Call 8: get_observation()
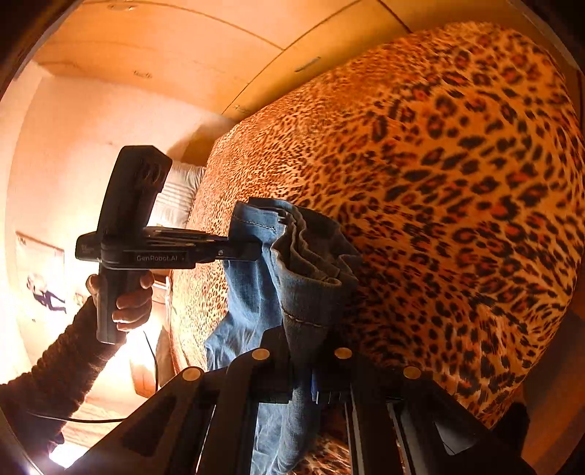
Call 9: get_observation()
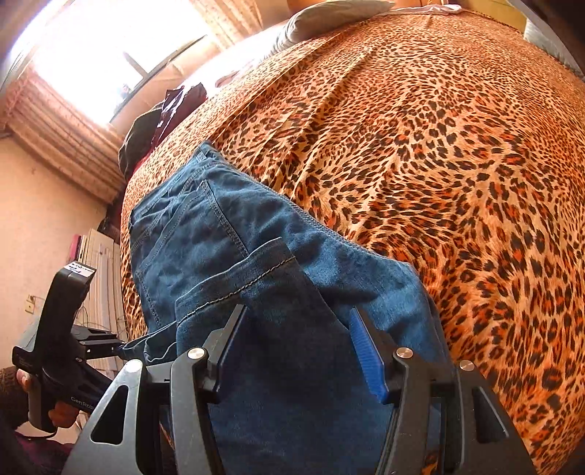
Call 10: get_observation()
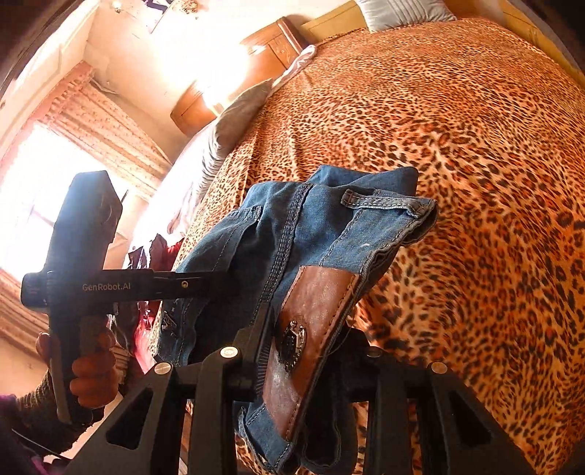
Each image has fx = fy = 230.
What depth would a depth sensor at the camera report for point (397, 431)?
around 43 mm

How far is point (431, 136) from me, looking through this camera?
around 276 mm

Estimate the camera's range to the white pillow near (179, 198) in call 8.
around 1354 mm

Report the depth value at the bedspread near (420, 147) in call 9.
around 193 mm

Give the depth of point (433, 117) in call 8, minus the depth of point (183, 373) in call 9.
57 mm

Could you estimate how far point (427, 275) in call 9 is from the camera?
around 152 mm

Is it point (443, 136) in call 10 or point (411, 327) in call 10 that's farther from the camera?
point (443, 136) in call 10

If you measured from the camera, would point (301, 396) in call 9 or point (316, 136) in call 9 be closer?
point (301, 396) in call 9

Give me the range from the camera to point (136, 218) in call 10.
around 2250 mm

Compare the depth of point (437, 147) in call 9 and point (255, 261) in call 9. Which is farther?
point (437, 147) in call 9

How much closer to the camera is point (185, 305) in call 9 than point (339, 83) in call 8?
100 mm

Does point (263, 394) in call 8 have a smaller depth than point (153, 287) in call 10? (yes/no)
yes

